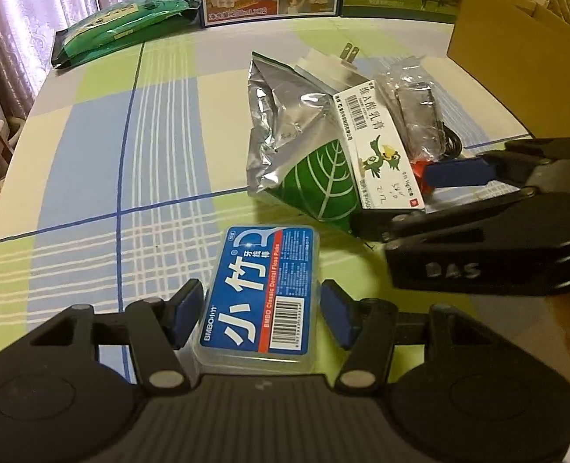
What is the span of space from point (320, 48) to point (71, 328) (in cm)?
41.2

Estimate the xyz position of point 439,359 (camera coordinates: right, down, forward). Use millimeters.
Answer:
(36, 30, 65)

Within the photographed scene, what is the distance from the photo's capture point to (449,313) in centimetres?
9.0

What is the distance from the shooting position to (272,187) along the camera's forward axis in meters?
0.19

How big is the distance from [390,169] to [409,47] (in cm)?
32.0

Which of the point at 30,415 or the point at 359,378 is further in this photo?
the point at 359,378

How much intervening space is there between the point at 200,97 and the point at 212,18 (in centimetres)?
19.6

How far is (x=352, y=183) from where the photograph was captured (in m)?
0.21

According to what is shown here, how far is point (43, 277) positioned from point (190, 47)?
33.4 cm

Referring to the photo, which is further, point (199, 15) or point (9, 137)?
point (9, 137)

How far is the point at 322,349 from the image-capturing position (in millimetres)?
178

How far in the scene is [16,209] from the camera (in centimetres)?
21.3

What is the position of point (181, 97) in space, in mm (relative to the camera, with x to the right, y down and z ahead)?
(-105, -136, 301)

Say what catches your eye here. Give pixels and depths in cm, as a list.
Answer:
- checked tablecloth (90, 154): 25.1 cm
- floss-pick box (261, 295): 13.8 cm

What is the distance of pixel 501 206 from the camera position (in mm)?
113

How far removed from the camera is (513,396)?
49 mm

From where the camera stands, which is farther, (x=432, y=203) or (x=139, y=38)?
(x=139, y=38)

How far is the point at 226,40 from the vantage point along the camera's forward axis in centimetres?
37.7
